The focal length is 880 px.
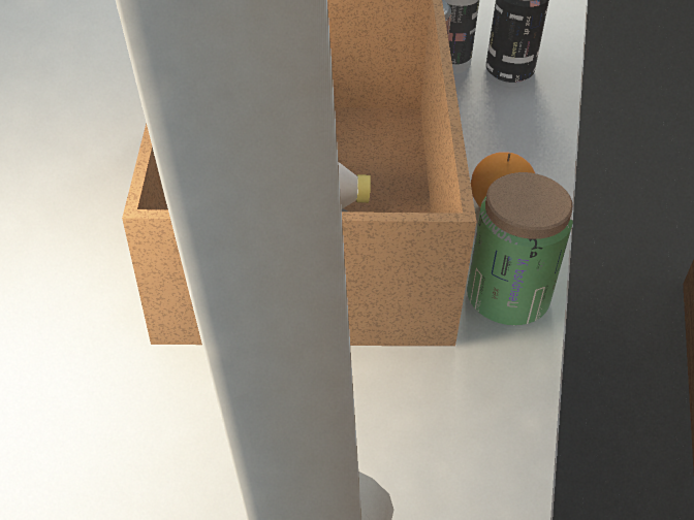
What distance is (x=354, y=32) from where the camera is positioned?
106.0cm

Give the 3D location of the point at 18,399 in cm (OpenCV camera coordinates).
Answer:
(-30.4, 12.9, 82.0)

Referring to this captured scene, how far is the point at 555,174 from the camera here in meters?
1.059

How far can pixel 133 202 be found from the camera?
2.490 feet

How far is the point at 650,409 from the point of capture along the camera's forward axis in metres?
1.703

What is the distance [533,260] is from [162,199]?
36.2 centimetres

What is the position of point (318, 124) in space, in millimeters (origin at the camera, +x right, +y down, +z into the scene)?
(-9, -42, 273)

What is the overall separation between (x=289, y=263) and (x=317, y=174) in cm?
3.4

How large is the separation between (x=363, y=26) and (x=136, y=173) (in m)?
0.394

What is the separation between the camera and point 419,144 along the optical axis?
1089mm

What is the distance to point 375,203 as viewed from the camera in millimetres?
1012

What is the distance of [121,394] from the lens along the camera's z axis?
826 millimetres

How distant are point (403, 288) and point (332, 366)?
46.3cm

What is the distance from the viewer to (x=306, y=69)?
0.836 ft
